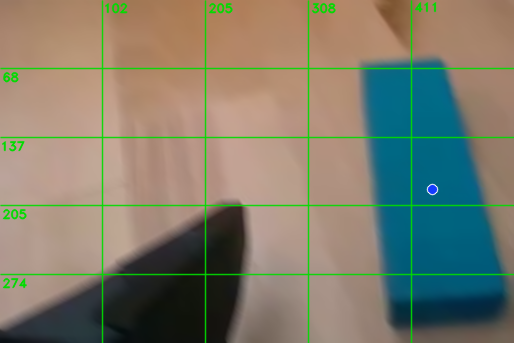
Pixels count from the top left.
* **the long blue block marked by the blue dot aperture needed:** 2.3 centimetres
